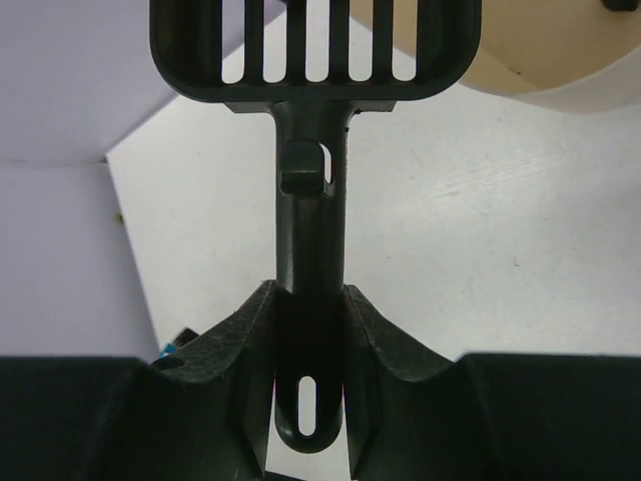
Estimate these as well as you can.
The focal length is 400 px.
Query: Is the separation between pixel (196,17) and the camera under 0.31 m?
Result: yes
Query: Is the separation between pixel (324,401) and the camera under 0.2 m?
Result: yes
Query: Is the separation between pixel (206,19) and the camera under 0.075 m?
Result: no
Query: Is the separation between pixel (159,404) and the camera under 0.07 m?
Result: yes
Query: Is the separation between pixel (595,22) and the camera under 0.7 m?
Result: yes
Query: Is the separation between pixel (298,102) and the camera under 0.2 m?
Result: yes
